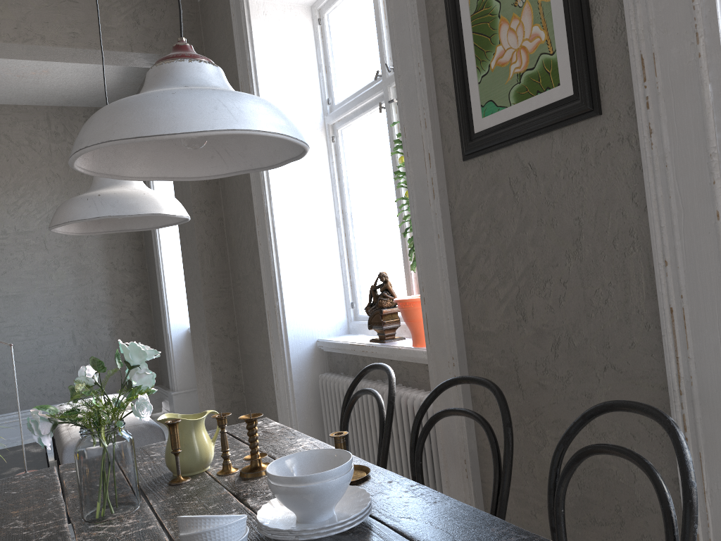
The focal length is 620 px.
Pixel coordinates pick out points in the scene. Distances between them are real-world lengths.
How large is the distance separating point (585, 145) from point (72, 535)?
3388mm

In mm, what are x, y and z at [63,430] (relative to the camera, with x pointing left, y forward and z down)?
(2093, 4024, 1034)

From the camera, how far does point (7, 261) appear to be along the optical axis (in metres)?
6.10

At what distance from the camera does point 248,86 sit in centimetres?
339

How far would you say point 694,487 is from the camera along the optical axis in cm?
106

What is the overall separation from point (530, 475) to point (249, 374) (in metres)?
2.55

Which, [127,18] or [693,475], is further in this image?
[127,18]

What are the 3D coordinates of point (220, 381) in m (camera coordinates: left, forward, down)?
(1.08, 4.05, 0.72)

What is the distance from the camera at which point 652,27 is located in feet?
4.22

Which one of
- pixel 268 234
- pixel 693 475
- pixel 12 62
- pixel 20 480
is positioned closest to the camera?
pixel 693 475

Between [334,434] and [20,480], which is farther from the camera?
[20,480]

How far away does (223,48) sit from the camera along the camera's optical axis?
3.78 m

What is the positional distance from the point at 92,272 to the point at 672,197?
20.8 feet

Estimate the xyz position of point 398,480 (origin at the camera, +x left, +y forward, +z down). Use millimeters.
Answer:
(-26, 1510, 509)

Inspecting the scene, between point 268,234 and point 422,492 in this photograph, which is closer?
point 422,492

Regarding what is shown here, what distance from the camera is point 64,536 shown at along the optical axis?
4.59ft

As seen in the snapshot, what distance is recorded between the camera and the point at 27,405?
6111mm

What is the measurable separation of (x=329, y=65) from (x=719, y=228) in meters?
2.68

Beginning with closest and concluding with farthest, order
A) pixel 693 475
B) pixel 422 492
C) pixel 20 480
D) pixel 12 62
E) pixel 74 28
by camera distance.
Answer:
1. pixel 693 475
2. pixel 422 492
3. pixel 20 480
4. pixel 74 28
5. pixel 12 62

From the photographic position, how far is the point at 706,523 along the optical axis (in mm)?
1295

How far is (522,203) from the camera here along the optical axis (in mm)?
1709

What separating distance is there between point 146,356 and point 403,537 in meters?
0.79

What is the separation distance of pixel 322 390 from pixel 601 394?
2.00 meters
